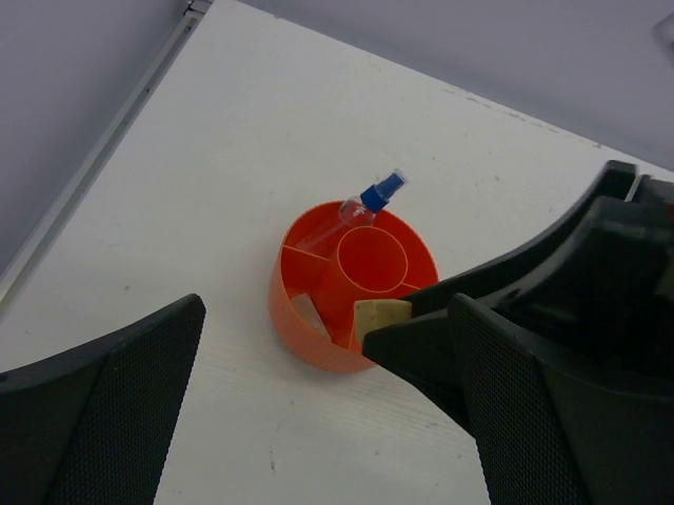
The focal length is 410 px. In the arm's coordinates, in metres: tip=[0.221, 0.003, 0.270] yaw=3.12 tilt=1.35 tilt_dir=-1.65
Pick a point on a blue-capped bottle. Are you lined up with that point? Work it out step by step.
Blue-capped bottle: at (356, 213)
Spot straight below the gripper: (263, 416)
Gap right in the picture: about 0.061 m
Gap up in the picture: about 0.161 m
Picture right, in the arm's axes = (cos(yaw), sin(yaw)) = (cos(3.12), sin(3.12)) = (-1.000, 0.022)
Picture up, in the arm's axes = (-sin(yaw), cos(yaw)) = (-0.022, -1.000)
Move = gap right * picture right + gap up * picture up = 0.061 * (-1.000, 0.022) + 0.161 * (-0.022, -1.000) = (-0.065, -0.160) m
New position = tip + move = (0.221, 0.003) + (-0.065, -0.160) = (0.156, -0.157) m
Distance to move = sqrt((-0.065)^2 + (-0.160)^2) = 0.173 m
Lined up (within 0.02 m)? 0.173 >= 0.02, so no
